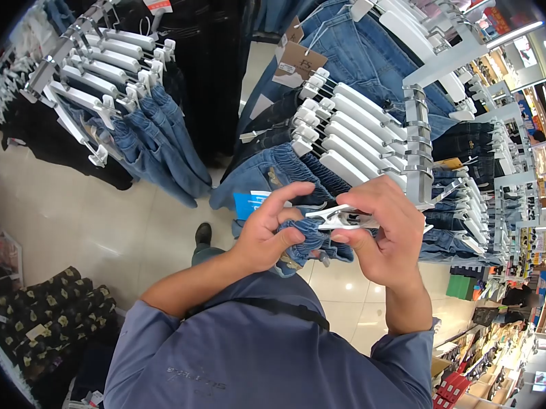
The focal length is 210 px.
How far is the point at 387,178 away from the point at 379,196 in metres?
0.041

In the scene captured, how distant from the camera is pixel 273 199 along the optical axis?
0.240 meters

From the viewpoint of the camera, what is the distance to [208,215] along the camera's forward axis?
128.4 cm

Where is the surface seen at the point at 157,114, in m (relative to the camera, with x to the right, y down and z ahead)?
(-0.203, -0.158, 0.303)

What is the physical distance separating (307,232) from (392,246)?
0.089 meters

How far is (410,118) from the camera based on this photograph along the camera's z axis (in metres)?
0.239

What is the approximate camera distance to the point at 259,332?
25.0 centimetres

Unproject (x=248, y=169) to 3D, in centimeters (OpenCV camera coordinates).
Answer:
(-5.0, -7.2, 42.3)

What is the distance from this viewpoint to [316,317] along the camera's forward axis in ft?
1.146

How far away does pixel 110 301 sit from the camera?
814mm

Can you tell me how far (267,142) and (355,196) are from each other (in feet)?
0.727

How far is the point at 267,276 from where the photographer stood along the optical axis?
399 mm

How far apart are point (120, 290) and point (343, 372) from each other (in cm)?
161.5

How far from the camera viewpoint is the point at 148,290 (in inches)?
11.68

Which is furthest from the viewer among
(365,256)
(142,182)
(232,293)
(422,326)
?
(142,182)

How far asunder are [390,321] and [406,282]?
0.579 feet

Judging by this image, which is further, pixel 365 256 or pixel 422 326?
pixel 422 326

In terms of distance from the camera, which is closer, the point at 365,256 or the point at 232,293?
the point at 365,256

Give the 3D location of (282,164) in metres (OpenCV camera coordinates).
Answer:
(0.014, -0.063, 0.328)

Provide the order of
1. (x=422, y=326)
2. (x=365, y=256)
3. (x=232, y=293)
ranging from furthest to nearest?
(x=232, y=293), (x=422, y=326), (x=365, y=256)

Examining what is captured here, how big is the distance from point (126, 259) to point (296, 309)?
4.394 ft

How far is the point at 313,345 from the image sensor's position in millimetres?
245
